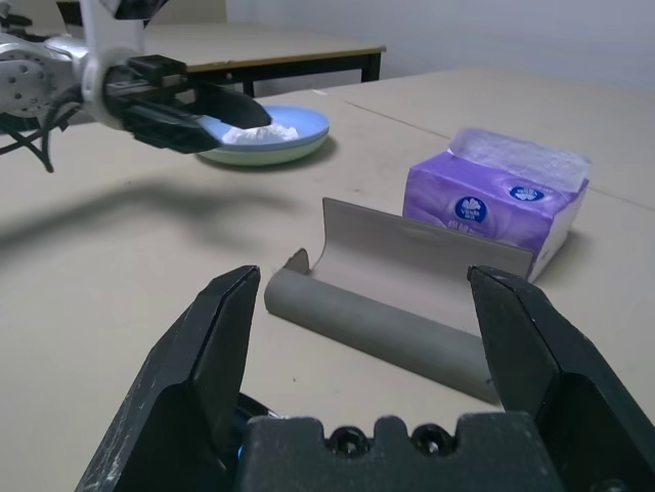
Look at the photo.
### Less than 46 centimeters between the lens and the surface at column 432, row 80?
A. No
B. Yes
A

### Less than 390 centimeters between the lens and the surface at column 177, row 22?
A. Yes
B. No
A

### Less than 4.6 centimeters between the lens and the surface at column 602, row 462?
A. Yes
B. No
B

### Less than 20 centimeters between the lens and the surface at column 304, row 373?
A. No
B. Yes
A

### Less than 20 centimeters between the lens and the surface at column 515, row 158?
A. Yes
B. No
B

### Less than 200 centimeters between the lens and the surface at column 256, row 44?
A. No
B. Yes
B

